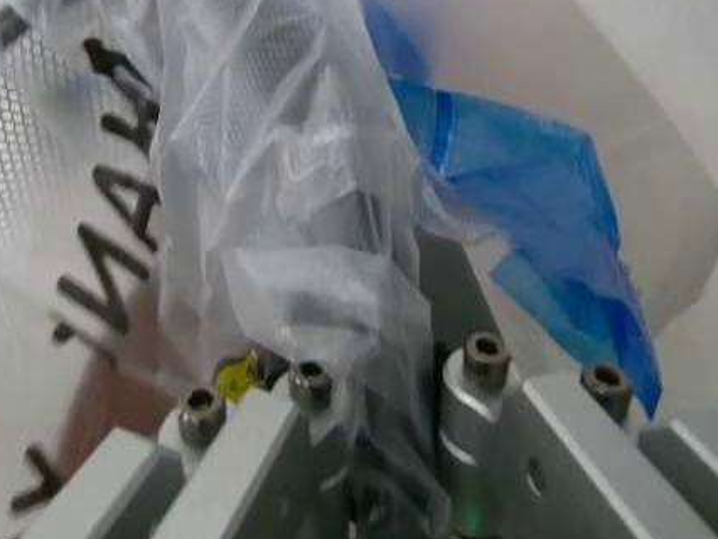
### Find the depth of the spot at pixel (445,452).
10.1 cm.

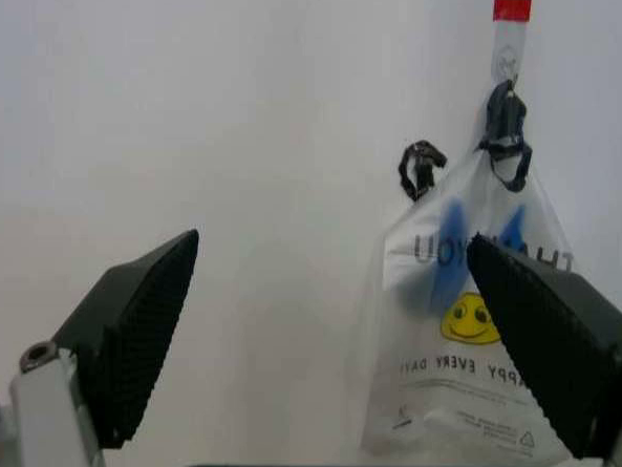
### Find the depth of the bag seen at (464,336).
51.5 cm.

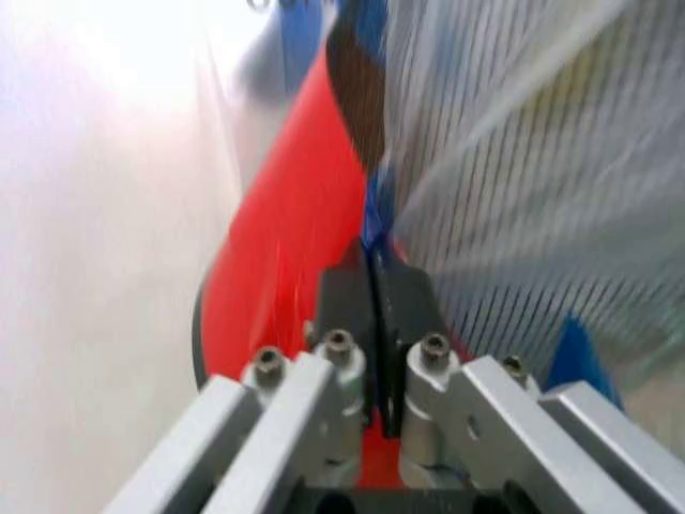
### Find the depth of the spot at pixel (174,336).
39.5 cm.

